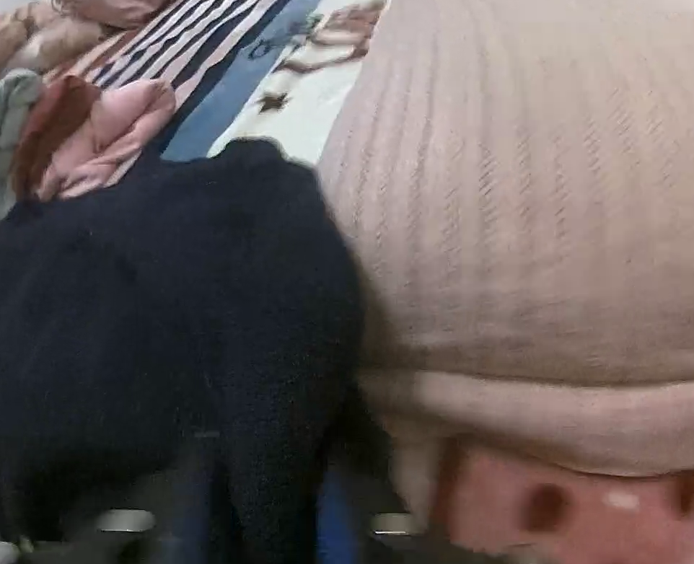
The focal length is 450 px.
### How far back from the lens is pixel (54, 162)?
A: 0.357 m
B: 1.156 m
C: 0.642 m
A

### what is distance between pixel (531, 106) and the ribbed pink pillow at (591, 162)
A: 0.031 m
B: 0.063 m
A

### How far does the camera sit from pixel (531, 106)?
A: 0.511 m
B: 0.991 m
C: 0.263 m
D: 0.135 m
D

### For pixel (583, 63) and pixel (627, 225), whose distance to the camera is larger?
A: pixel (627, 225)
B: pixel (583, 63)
B

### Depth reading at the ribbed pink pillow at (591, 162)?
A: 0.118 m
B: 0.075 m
A

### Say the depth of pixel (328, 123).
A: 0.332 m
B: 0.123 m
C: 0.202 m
A

